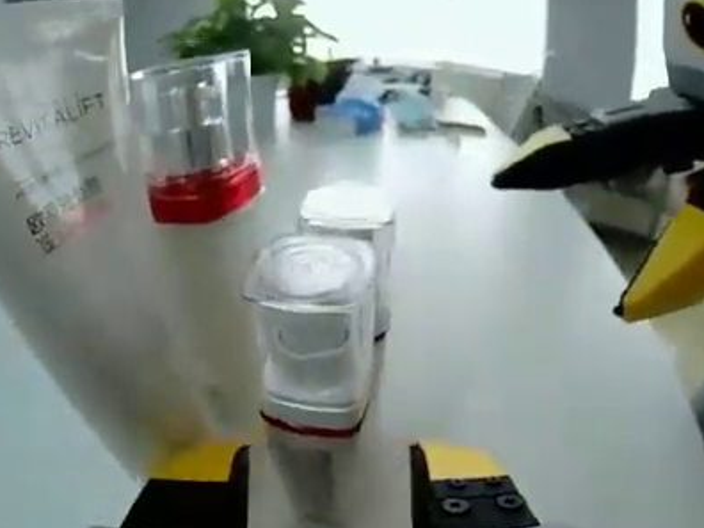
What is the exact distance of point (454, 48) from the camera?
1.851 m

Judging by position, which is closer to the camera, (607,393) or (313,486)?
(313,486)

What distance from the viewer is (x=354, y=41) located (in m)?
1.889

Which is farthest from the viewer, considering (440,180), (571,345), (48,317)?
(440,180)

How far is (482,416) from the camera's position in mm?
184

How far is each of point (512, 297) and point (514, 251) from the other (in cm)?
7.8

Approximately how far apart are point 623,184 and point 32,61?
0.236 meters

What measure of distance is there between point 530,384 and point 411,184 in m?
0.336

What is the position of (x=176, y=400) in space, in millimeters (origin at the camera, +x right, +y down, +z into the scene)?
(-51, 40, 98)

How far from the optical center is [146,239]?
8.7 centimetres

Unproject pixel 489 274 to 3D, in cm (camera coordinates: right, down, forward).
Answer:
(11.7, 0.8, 30.4)

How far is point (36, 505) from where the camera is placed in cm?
11.0

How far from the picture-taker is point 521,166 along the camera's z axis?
0.547ft

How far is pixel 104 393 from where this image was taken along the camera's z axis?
0.072 meters

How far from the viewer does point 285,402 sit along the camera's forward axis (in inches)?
3.35

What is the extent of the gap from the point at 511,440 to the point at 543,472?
0.086ft

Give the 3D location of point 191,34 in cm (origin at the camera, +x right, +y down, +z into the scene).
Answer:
(-33.8, -51.3, 66.3)

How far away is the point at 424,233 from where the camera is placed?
0.363 metres

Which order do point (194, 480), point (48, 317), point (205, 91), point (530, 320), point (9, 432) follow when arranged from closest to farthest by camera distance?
point (48, 317) < point (194, 480) < point (205, 91) < point (9, 432) < point (530, 320)

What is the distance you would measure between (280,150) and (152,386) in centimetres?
59.4

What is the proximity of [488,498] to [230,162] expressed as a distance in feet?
0.401

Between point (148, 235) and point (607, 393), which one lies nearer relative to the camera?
point (148, 235)

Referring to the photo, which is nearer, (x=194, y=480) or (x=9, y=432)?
(x=194, y=480)
